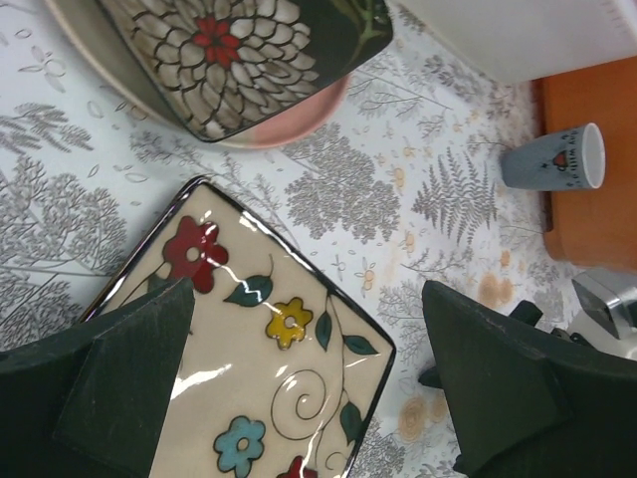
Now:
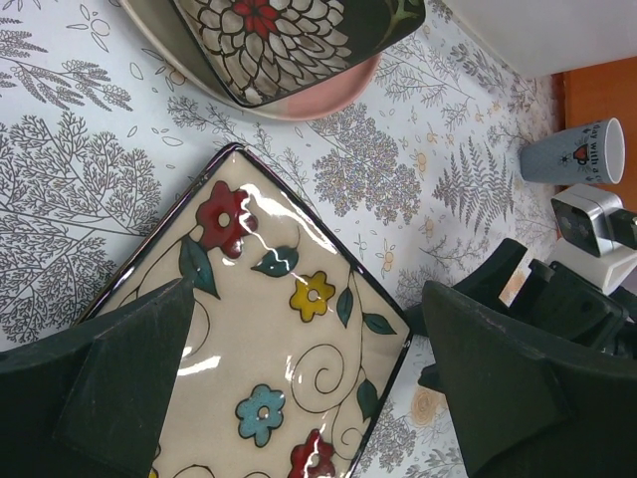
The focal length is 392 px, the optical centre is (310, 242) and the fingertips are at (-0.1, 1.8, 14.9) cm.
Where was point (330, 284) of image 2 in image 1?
[307, 310]
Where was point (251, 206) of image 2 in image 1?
[220, 238]
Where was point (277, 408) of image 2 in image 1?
[257, 439]
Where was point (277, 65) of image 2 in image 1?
[240, 94]
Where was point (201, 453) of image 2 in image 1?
out of view
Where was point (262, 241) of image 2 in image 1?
[231, 274]
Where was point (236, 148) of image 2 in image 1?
[201, 182]
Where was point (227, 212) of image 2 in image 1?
[195, 246]
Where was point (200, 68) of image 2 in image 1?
[159, 104]
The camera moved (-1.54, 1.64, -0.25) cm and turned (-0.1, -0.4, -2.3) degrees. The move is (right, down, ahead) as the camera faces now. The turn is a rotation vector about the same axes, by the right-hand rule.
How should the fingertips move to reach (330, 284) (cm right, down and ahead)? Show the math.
In image 1: (307, 310)
Lens distortion: small
Corrected for the turn = (307, 310) rotated by (0.1, 0.4, 2.3) degrees = (307, 309)
Disparity in y = 309 - 284 = 25 px
Pixels from centre = 309 - 242 = 67 px
Depth = (focal length · move down - pixels from centre · move ahead) / disparity = (392 · 1.64 - 67 · (-0.25)) / 25 = (642.88 - (-16.75)) / 25 = 659.63 / 25 = 26.4 cm
Right of the camera = (x - centre x) · depth / focal length = (330 - 310) · 26.4 / 392 = 1.3 cm
Down from the camera = (y - centre y) · depth / focal length = (284 - 242) · 26.4 / 392 = 2.8 cm
From the fingertips = (right, down, depth) - fingertips = (1.3, 2.8, 26.4) - (-0.1, 1.8, 14.9) = (1.4, 1.0, 11.5) cm
Between the fingers? no
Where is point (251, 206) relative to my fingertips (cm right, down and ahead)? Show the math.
In image 1: (220, 238)
Lens distortion: small
Corrected for the turn = (220, 238) rotated by (0.1, 0.4, 2.3) degrees = (223, 234)
Disparity in x = 223 - 251 = -28 px
Pixels from centre = 223 - 310 = -87 px
Depth = (focal length · move right - pixels from centre · move ahead) / disparity = (392 · (-1.54) - (-87) · (-0.25)) / (-28) = (-603.68 - 21.75) / (-28) = -625.43 / (-28) = 22.3 cm
Right of the camera = (x - centre x) · depth / focal length = (251 - 310) · 22.3 / 392 = -3.4 cm
Down from the camera = (y - centre y) · depth / focal length = (206 - 242) · 22.3 / 392 = -2.0 cm
From the fingertips = (right, down, depth) - fingertips = (-3.4, -2.0, 22.3) - (-0.1, 1.8, 14.9) = (-3.3, -3.8, 7.4) cm
Between the fingers? no
